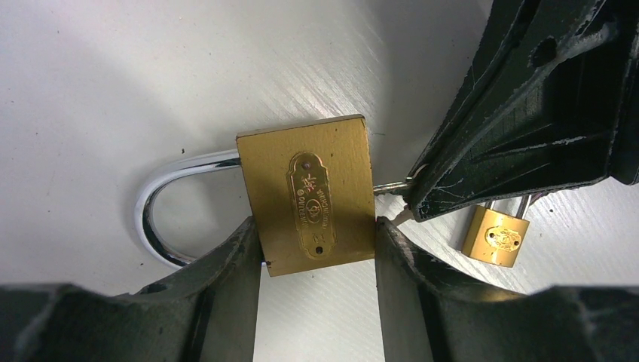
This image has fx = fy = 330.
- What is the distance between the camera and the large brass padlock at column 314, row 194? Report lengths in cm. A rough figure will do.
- 13 centimeters
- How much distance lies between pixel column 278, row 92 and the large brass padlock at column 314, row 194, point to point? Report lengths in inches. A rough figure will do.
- 2 inches
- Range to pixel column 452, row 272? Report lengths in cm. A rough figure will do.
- 9 centimeters
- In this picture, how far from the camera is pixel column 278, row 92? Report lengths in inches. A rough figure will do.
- 6 inches
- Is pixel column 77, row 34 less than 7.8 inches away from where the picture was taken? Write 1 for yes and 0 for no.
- 1
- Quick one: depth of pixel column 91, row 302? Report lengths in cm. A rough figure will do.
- 4 centimeters
